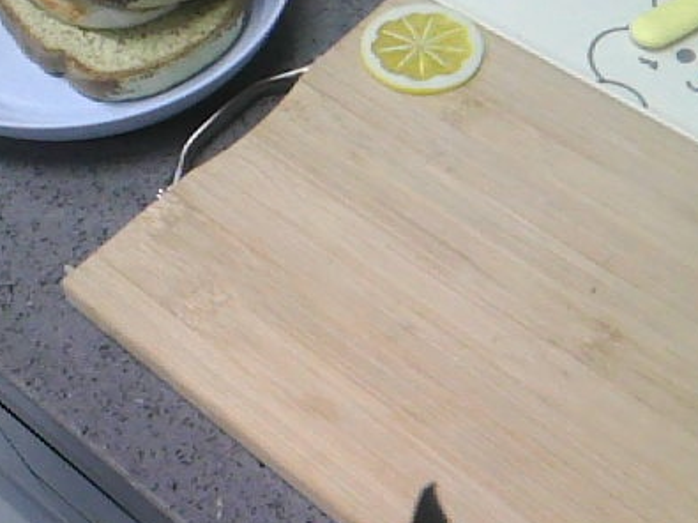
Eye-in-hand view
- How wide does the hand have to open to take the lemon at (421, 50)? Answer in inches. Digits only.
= 2.3
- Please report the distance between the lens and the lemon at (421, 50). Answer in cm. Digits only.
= 41.8
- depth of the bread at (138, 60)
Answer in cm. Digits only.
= 41.8
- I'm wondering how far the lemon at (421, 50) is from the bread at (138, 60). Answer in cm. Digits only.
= 13.5
